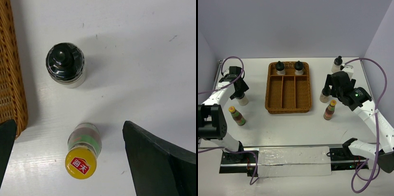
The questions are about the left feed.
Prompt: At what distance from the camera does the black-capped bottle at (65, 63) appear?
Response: 10.0 in

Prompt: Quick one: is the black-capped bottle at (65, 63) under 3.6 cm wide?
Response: No

